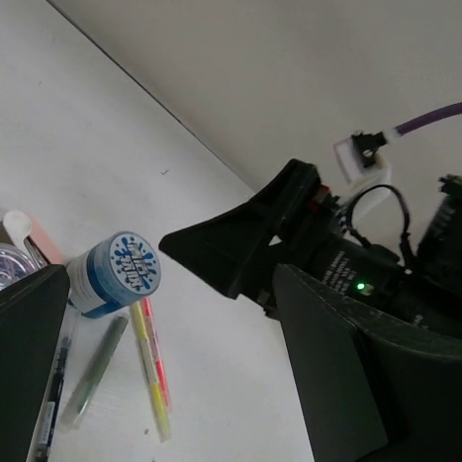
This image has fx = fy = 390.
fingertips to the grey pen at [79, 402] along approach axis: 1.0 cm
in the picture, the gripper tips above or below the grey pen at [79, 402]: above
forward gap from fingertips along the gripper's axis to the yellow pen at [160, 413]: 1.8 cm
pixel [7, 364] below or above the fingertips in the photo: below
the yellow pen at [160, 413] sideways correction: left: 1.8 cm
